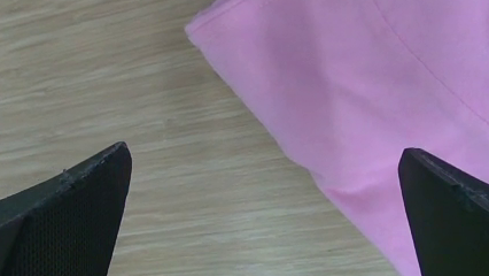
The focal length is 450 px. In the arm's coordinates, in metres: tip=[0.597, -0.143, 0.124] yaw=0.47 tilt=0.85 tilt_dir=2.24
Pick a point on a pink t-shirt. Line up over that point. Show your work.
Pink t-shirt: pixel (462, 30)
Spot straight below the gripper: (311, 124)
Error right in the picture ≈ 0.076 m
Error up in the picture ≈ 0.049 m
Picture right, in the arm's axes = (cos(yaw), sin(yaw)) = (cos(0.47), sin(0.47)) = (0.892, 0.453)
Picture up, in the arm's axes = (-sin(yaw), cos(yaw)) = (-0.453, 0.892)
Move = error right × picture right + error up × picture up = 0.076 × (0.892, 0.453) + 0.049 × (-0.453, 0.892) = (0.046, 0.078) m
Target = tip + move = (0.597, -0.143) + (0.046, 0.078) = (0.643, -0.065) m
Distance to move = √(0.046² + 0.078²) = 0.091 m
Lined up to begin with (within 0.02 m)? 0.091 ≥ 0.02, so no
